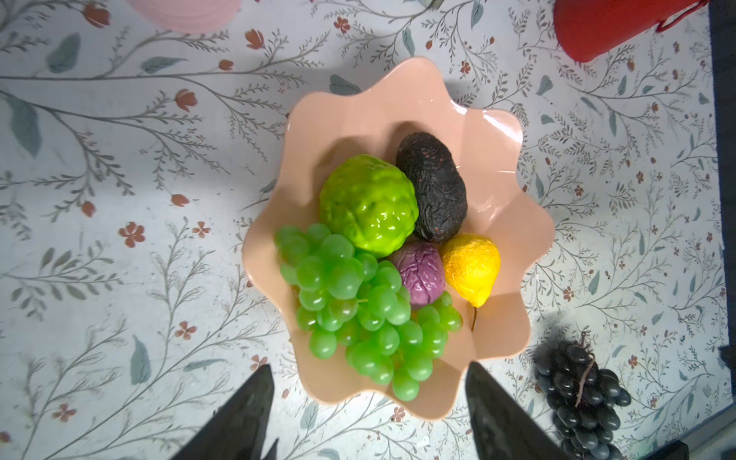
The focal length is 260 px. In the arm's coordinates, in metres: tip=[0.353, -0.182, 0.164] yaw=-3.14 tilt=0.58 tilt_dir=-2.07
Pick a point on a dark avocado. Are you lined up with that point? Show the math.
Dark avocado: pixel (425, 161)
Going straight down, the gripper lands at: (331, 322)
Error right in the picture ≈ 0.075 m
Error up in the picture ≈ 0.104 m
Picture right, in the arm's axes = (cos(yaw), sin(yaw)) = (cos(-3.14), sin(-3.14)) = (-1.000, -0.002)
Picture up, in the arm's axes = (-sin(yaw), cos(yaw)) = (0.002, -1.000)
Move = error right × picture right + error up × picture up = 0.075 × (-1.000, -0.002) + 0.104 × (0.002, -1.000) = (-0.075, -0.104) m
Target = tip + move = (0.353, -0.182) + (-0.075, -0.104) = (0.278, -0.286) m
Distance to move = √((-0.075)² + (-0.104)²) = 0.128 m
Lined up (within 0.02 m)? 0.128 ≥ 0.02, so no
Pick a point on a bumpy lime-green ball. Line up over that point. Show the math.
Bumpy lime-green ball: pixel (369, 209)
Going straight down, the gripper lands at: (331, 322)
Error right in the picture ≈ 0.024 m
Error up in the picture ≈ 0.066 m
Picture right, in the arm's axes = (cos(yaw), sin(yaw)) = (cos(-3.14), sin(-3.14)) = (-1.000, -0.002)
Picture up, in the arm's axes = (-sin(yaw), cos(yaw)) = (0.002, -1.000)
Move = error right × picture right + error up × picture up = 0.024 × (-1.000, -0.002) + 0.066 × (0.002, -1.000) = (-0.024, -0.066) m
Target = tip + move = (0.353, -0.182) + (-0.024, -0.066) = (0.329, -0.248) m
Distance to move = √((-0.024)² + (-0.066)²) = 0.070 m
Lined up to begin with (within 0.02 m)? 0.070 ≥ 0.02, so no
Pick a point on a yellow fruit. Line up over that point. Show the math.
Yellow fruit: pixel (471, 257)
Going straight down, the gripper lands at: (331, 322)
Error right in the picture ≈ 0.118 m
Error up in the picture ≈ 0.034 m
Picture right, in the arm's axes = (cos(yaw), sin(yaw)) = (cos(-3.14), sin(-3.14)) = (-1.000, -0.002)
Picture up, in the arm's axes = (-sin(yaw), cos(yaw)) = (0.002, -1.000)
Move = error right × picture right + error up × picture up = 0.118 × (-1.000, -0.002) + 0.034 × (0.002, -1.000) = (-0.118, -0.034) m
Target = tip + move = (0.353, -0.182) + (-0.118, -0.034) = (0.235, -0.216) m
Distance to move = √((-0.118)² + (-0.034)²) = 0.123 m
Lined up to begin with (within 0.02 m)? 0.123 ≥ 0.02, so no
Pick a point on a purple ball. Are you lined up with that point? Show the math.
Purple ball: pixel (418, 261)
Going straight down, the gripper lands at: (331, 322)
Error right in the picture ≈ 0.071 m
Error up in the picture ≈ 0.032 m
Picture right, in the arm's axes = (cos(yaw), sin(yaw)) = (cos(-3.14), sin(-3.14)) = (-1.000, -0.002)
Picture up, in the arm's axes = (-sin(yaw), cos(yaw)) = (0.002, -1.000)
Move = error right × picture right + error up × picture up = 0.071 × (-1.000, -0.002) + 0.032 × (0.002, -1.000) = (-0.071, -0.032) m
Target = tip + move = (0.353, -0.182) + (-0.071, -0.032) = (0.282, -0.214) m
Distance to move = √((-0.071)² + (-0.032)²) = 0.078 m
Lined up (within 0.02 m)? 0.078 ≥ 0.02, so no
